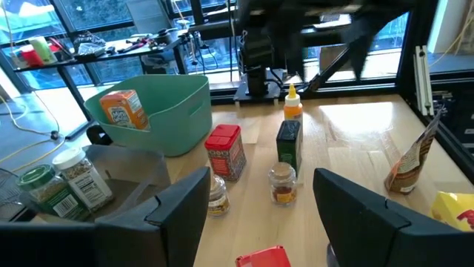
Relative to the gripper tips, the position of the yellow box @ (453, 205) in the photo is lower.
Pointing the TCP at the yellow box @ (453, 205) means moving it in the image down.
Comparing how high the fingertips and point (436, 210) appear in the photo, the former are higher.
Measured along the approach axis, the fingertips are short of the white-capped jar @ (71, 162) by 236 mm.
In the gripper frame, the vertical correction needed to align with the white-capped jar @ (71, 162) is 110 mm down.
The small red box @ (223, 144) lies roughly 278 mm from the fingertips.
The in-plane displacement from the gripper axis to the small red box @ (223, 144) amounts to 37 mm left and 89 mm down.
